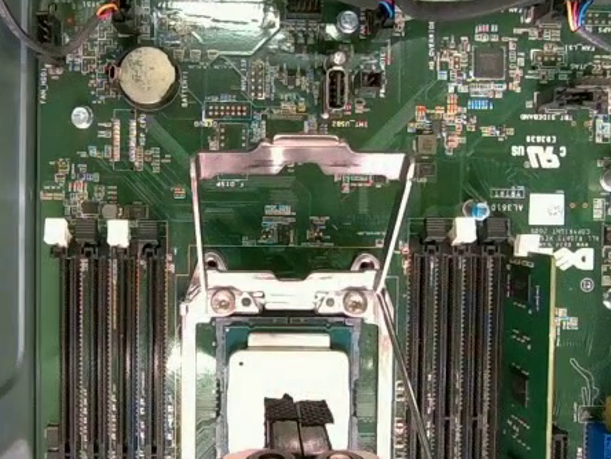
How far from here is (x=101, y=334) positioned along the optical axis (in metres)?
0.187

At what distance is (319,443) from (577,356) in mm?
123

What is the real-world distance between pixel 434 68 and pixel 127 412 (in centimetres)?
16.4

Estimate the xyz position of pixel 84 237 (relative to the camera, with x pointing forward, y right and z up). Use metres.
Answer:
(0.171, -0.071, -0.003)

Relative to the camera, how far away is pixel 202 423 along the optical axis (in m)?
0.194

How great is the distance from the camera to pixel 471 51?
19.8 centimetres

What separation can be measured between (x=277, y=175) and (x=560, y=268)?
0.109m

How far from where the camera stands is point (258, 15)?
19.0 centimetres

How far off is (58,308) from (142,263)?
0.034 metres

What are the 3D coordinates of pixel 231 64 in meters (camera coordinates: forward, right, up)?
(0.190, -0.026, 0.059)

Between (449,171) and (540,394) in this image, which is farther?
(449,171)

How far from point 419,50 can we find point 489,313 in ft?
0.318

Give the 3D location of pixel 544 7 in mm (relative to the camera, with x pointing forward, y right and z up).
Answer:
(194, 84, 78)

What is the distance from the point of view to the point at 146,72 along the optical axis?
181mm

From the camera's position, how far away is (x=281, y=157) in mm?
145

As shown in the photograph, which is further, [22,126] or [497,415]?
[497,415]

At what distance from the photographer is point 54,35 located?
17.6 centimetres

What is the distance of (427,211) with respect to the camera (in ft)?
0.654

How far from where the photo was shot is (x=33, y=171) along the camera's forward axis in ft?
0.606

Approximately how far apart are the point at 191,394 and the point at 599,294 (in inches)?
5.99
